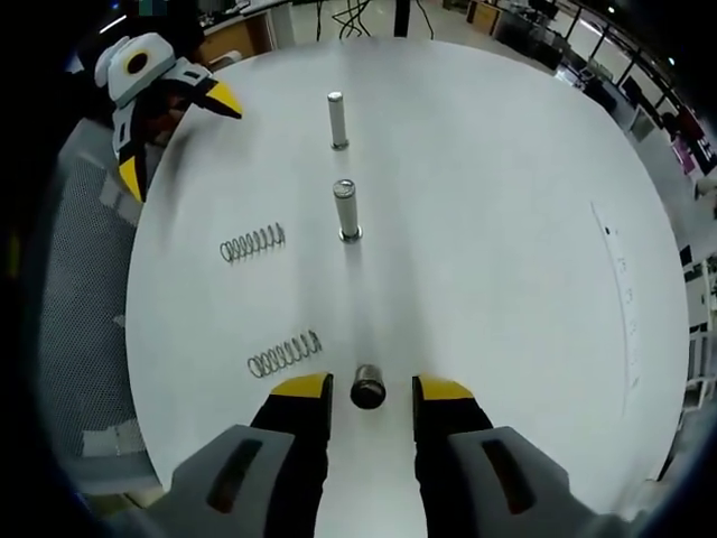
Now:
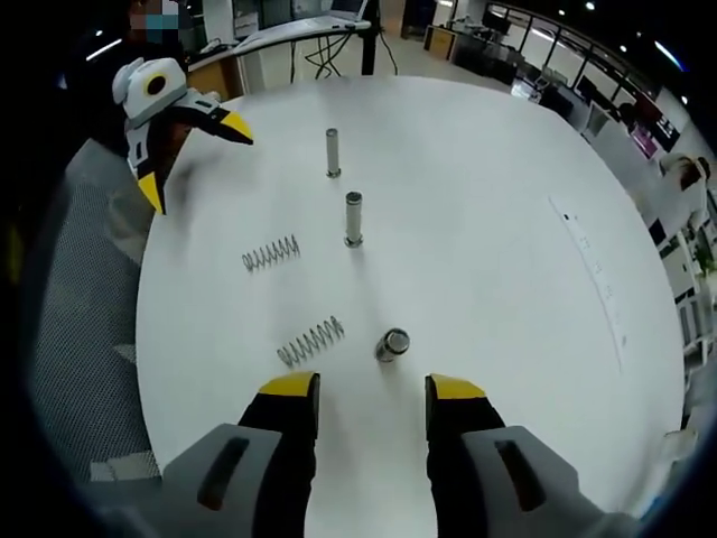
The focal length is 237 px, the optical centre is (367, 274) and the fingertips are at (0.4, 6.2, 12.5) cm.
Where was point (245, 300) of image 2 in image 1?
[223, 297]
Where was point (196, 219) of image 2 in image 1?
[186, 194]
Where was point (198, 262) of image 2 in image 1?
[182, 247]
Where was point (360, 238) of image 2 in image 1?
[357, 233]
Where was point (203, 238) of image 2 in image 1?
[189, 218]
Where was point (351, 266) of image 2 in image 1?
[345, 264]
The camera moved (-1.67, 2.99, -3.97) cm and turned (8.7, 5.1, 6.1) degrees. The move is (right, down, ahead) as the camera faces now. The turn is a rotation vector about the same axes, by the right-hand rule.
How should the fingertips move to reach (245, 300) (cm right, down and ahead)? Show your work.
Same point in image 1: (223, 297)
Lens distortion: large, but it mostly cancels out here
Without the rotation = (223, 297) rotated by (-8.7, -5.1, -6.1) degrees = (193, 355)
Disparity in y = 355 - 300 = 55 px
Pixels from centre = 355 - 274 = 81 px
Depth = (focal length × move down - pixels from centre × move ahead) / disparity = (237 × 2.99 - 81 × (-3.97)) / 55 = (708.63 - (-321.57)) / 55 = 1030.2 / 55 = 18.7 cm
Right of the camera ≈ -10.6 cm
Down from the camera ≈ 2.3 cm
Offset = (right, down, depth) - fingertips = (-10.6, 2.3, 18.7) - (0.4, 6.2, 12.5) = (-11.0, -3.9, 6.2) cm
If I closed now, would that point be between the fingertips? no
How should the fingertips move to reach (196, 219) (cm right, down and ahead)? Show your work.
Same point in image 1: (186, 194)
Lens distortion: too large to triangulate
Depth ≈ 21.9 cm
Right of the camera ≈ -20.0 cm
Down from the camera ≈ -6.4 cm
Offset = (right, down, depth) - fingertips = (-20.0, -6.4, 21.9) - (0.4, 6.2, 12.5) = (-20.4, -12.6, 9.4) cm
If I closed now, would that point be between the fingertips? no
